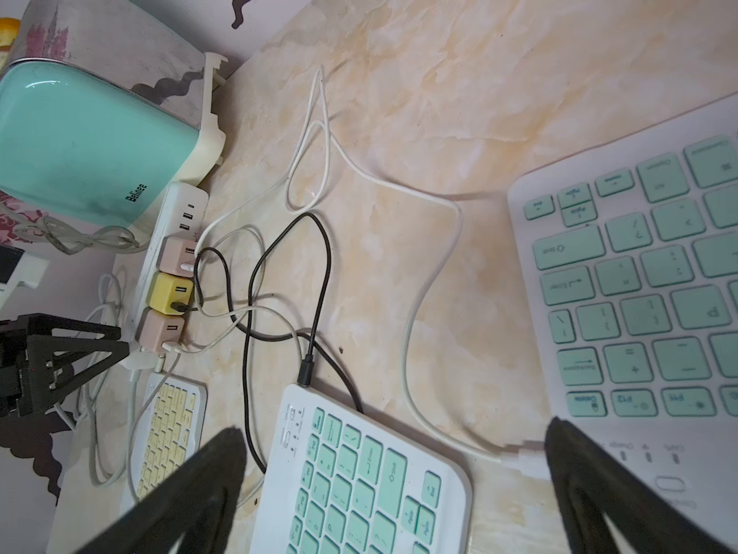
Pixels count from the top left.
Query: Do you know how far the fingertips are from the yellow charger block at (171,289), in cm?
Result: Around 37.0 cm.
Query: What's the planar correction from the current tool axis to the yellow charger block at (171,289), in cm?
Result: 25.9 cm to the left and 9.5 cm down.
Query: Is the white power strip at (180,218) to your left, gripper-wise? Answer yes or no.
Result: Yes.
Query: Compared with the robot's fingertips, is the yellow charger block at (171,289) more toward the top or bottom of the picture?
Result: Top.
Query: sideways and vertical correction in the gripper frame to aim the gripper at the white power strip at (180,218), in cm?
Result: 27.4 cm to the left and 3.8 cm down.
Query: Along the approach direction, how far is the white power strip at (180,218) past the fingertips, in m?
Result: Around 0.316 m.
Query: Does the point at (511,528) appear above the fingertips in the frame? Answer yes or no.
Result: No.
